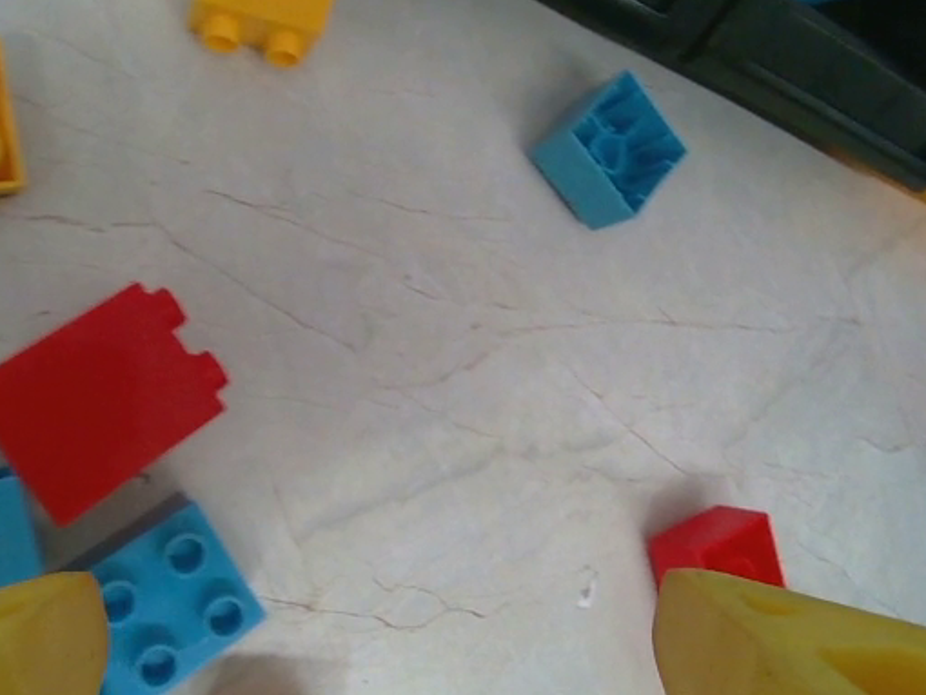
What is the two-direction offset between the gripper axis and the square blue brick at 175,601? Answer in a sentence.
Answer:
Move 4.2 cm to the left and 4.2 cm down.
